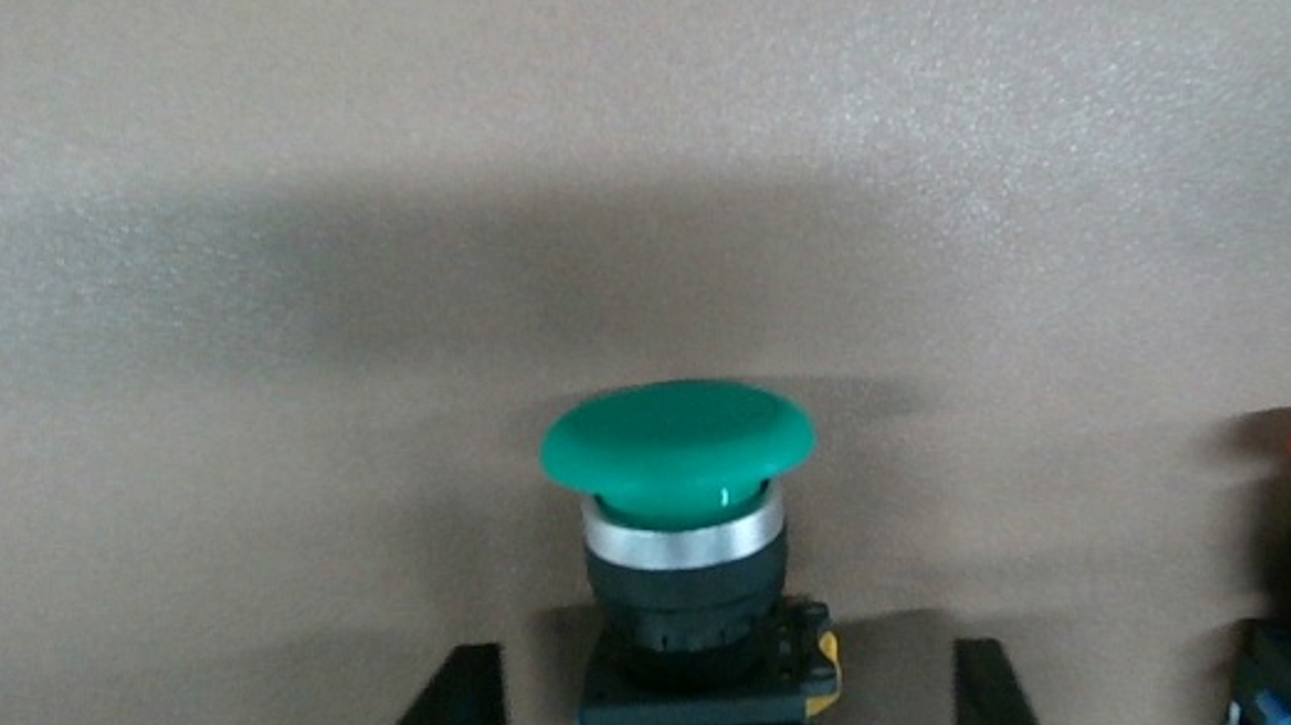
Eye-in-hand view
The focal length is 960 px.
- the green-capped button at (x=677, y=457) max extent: 3.7 cm
